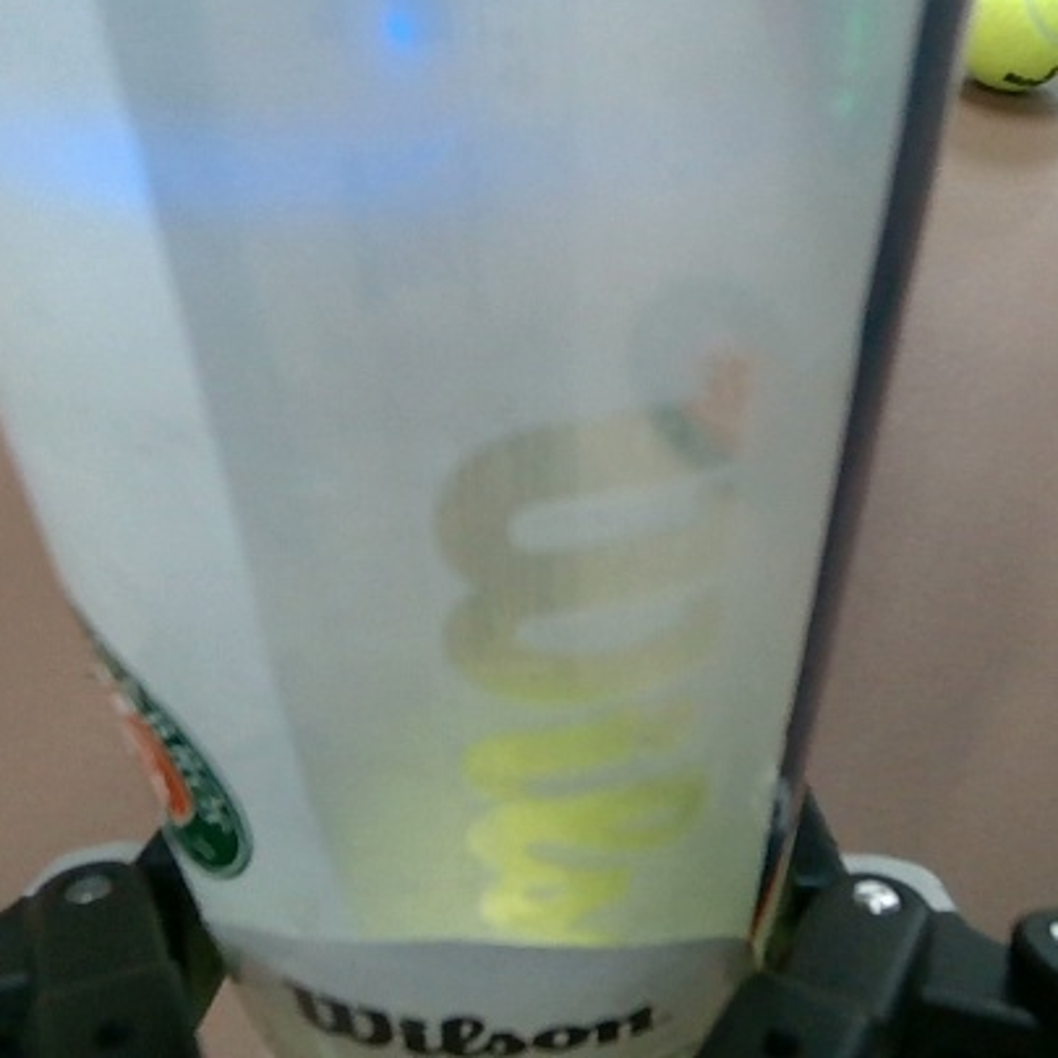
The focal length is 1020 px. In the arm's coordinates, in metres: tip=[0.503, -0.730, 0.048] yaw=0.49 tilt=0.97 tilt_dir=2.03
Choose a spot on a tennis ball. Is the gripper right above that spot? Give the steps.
Tennis ball: pixel (1033, 27)
Going straight down, the gripper lands at: (517, 950)
Gap right in the image ≈ 0.226 m
Gap up in the image ≈ 0.387 m
Image right, in the arm's axes = (cos(yaw), sin(yaw)) = (cos(0.49), sin(0.49)) = (0.882, 0.471)
Image up, in the arm's axes = (-sin(yaw), cos(yaw)) = (-0.471, 0.882)
Move = gap right × image right + gap up × image up = 0.226 × (0.882, 0.471) + 0.387 × (-0.471, 0.882) = (0.017, 0.448) m
Target = tip + move = (0.503, -0.730) + (0.017, 0.448) = (0.520, -0.282) m
Length of the move = √(0.017² + 0.448²) = 0.448 m
Lined up (within 0.02 m)? 0.448 ≥ 0.02, so no
